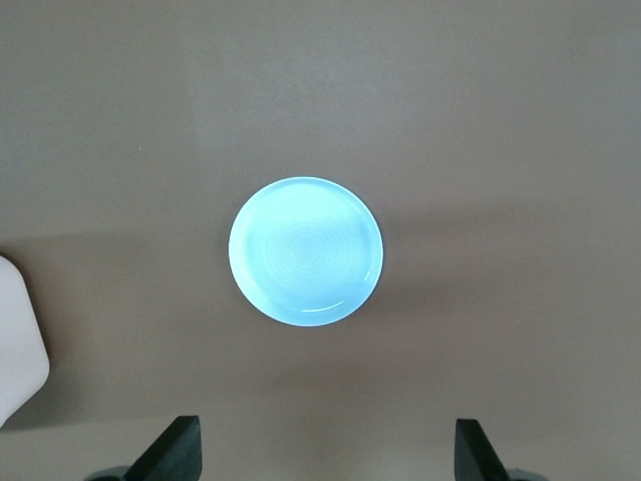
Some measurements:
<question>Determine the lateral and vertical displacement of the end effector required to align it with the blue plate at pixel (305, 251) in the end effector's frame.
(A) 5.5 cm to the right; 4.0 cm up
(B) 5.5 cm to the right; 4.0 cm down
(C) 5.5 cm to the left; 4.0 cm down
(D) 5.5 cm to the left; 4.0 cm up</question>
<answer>(D) 5.5 cm to the left; 4.0 cm up</answer>
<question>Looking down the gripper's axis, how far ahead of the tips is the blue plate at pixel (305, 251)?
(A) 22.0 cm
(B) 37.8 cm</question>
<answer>(B) 37.8 cm</answer>
